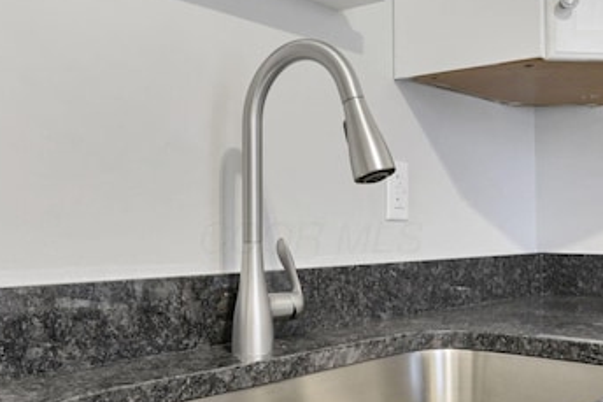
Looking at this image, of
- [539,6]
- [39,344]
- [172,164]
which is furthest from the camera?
[539,6]

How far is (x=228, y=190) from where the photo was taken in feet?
3.52

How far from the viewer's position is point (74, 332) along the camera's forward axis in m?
0.86

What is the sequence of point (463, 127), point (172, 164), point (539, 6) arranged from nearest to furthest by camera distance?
point (172, 164)
point (539, 6)
point (463, 127)

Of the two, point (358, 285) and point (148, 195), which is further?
point (358, 285)

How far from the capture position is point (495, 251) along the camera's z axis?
170cm

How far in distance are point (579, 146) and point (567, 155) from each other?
1.5 inches

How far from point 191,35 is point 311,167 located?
1.02 feet

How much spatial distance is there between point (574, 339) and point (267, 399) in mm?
477

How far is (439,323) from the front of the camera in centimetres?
125

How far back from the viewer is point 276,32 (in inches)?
46.3

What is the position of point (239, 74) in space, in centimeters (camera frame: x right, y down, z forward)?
(-10, -20, 111)

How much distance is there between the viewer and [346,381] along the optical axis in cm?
103

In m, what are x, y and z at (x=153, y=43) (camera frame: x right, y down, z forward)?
(-0.21, -0.22, 0.99)

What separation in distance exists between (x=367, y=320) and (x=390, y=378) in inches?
7.3

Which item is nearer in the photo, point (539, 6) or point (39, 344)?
point (39, 344)

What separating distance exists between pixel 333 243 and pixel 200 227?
0.31 metres

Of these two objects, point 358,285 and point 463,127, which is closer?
point 358,285

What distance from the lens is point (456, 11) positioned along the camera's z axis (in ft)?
4.45

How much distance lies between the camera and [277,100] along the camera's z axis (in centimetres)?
117

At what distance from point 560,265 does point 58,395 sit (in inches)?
56.4

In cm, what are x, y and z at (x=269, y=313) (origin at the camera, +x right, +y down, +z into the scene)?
(-4, 15, 96)

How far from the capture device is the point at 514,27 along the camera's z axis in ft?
4.20
